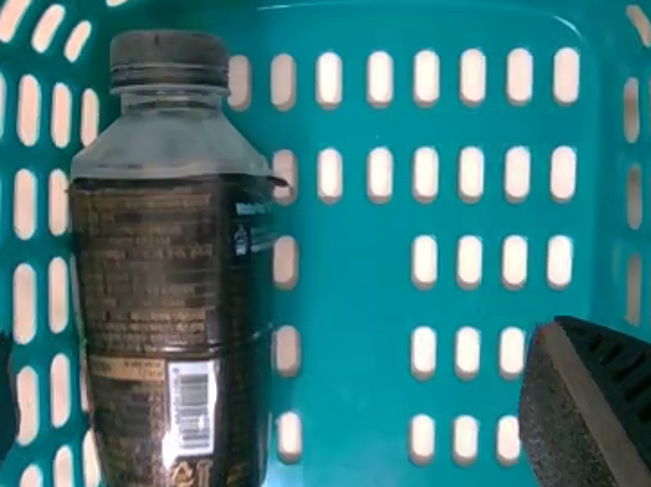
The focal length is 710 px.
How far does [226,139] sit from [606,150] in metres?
0.14

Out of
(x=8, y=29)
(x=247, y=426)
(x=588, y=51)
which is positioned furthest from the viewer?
(x=588, y=51)

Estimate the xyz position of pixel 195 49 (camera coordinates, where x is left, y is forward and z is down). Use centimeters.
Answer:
(4.3, 23.5, -6.4)

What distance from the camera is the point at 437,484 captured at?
295 millimetres

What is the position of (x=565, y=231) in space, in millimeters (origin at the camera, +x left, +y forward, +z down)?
(-96, 282, -4)

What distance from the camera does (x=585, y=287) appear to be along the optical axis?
11.16 inches

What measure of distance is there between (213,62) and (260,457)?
5.59 inches

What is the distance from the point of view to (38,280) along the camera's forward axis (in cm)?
23.5

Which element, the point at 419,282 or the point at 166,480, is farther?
the point at 419,282

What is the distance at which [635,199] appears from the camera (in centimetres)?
25.1

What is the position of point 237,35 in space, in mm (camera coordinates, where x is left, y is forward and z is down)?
(35, 284, -83)

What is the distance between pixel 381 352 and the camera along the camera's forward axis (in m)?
0.29

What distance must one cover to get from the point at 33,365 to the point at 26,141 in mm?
74

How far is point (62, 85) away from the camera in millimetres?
251

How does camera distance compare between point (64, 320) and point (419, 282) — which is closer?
point (64, 320)

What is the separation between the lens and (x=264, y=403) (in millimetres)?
257

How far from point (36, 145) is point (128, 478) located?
0.12 meters

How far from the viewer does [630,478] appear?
79mm

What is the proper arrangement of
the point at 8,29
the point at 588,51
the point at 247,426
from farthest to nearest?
the point at 588,51
the point at 247,426
the point at 8,29

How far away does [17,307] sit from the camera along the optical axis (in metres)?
0.23

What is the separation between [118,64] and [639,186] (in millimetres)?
185

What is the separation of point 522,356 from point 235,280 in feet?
0.42

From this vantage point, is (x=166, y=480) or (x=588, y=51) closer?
(x=166, y=480)
